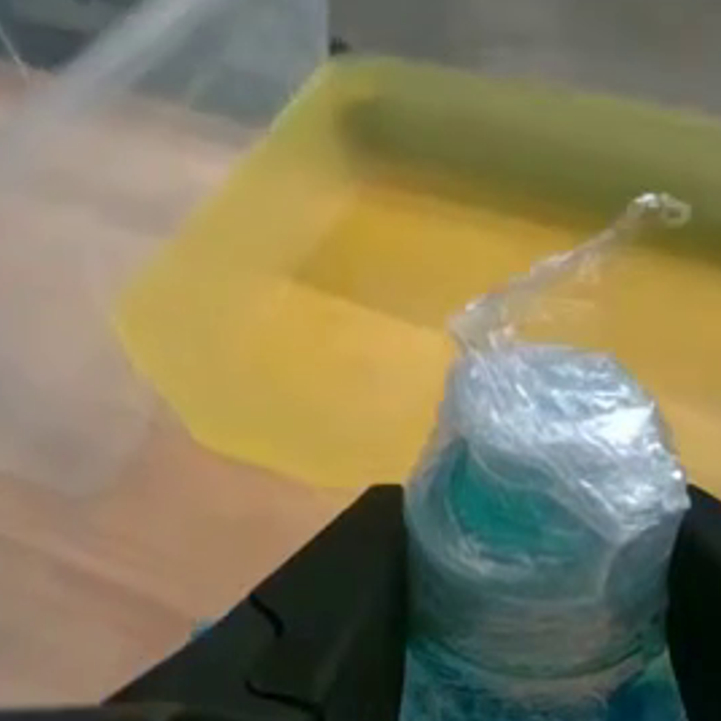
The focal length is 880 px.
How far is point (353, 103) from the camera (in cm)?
39.9
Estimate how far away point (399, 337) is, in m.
0.373
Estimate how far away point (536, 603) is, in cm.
9.1
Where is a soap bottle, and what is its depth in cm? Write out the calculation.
Pixel: (531, 555)
Endpoints: (407, 524), (679, 524)
Size in the image = 679 - 407 = 272 px
Physical size ≈ 2.9 cm
Distance from the camera = focal length · physical size / size in the image = 880 · 2.9 / 272 = 9.4 cm
